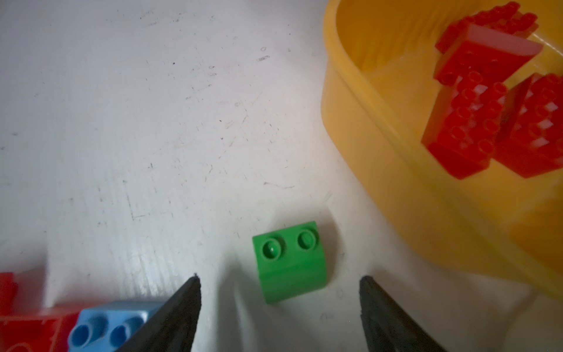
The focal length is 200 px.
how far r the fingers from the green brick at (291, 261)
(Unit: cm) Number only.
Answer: 1.5
